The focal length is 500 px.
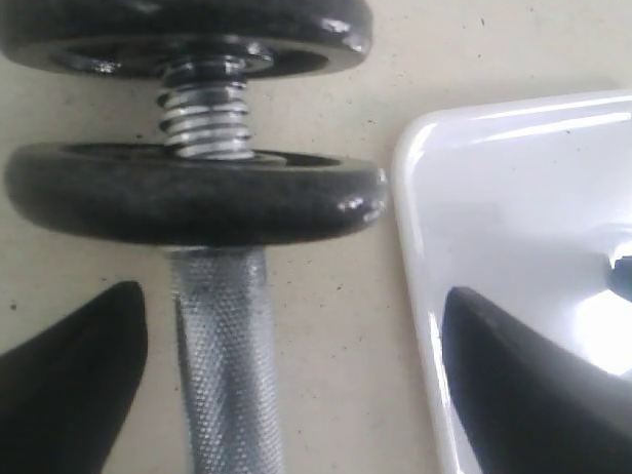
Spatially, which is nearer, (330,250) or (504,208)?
(330,250)

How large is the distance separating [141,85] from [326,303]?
10.7cm

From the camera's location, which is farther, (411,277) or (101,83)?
(411,277)

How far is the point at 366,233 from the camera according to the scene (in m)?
0.219

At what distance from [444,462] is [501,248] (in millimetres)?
106

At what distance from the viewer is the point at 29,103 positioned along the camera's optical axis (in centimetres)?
15.1

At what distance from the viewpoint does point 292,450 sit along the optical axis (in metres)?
0.195

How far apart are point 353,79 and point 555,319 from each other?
0.177 m

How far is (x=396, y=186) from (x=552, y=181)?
11.8 cm

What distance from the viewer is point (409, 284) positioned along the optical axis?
0.230 m

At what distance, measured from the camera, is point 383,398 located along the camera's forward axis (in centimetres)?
22.0

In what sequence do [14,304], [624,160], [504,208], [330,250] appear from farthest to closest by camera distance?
[624,160] → [504,208] → [330,250] → [14,304]

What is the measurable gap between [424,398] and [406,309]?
0.133 feet

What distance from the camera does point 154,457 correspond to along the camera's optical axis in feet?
0.555

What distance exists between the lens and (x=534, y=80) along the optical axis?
286 mm

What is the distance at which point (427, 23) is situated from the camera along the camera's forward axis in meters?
0.242

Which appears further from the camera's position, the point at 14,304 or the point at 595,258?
the point at 595,258

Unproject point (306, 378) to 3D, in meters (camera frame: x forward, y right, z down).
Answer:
(0.200, -0.004, 0.055)

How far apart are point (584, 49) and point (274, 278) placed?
25.6 cm

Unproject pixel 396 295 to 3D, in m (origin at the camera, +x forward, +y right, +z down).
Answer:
(0.226, 0.036, 0.026)

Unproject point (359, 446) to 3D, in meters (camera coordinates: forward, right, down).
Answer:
(0.212, 0.018, 0.085)

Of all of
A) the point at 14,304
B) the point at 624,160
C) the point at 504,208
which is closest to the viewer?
the point at 14,304

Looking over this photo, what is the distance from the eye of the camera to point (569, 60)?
306mm
